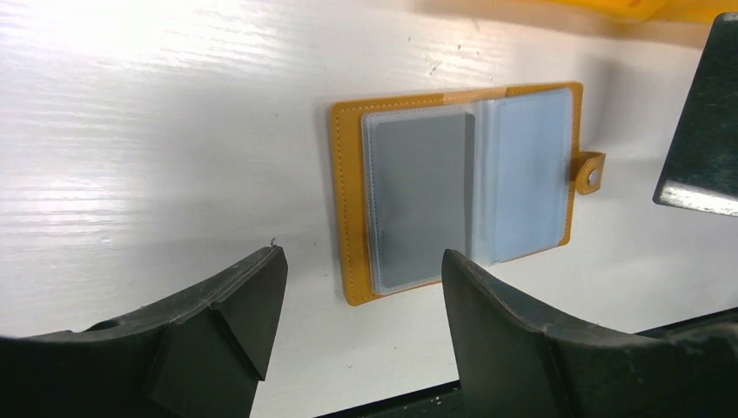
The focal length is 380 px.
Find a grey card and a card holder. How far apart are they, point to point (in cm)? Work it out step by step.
Grey card: pixel (419, 141), depth ≈ 19.0 cm
Card holder: pixel (459, 163), depth ≈ 20.1 cm
Gap in the image plane ≈ 2.5 cm
Depth gap = 20.1 - 19.0 = 1.1 cm
Total distance = √(gap in the image plane² + depth gap²) = √(2.5² + 1.1²) = 2.7 cm
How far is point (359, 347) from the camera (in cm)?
21.4
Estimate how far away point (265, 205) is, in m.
0.169
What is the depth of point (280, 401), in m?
0.203
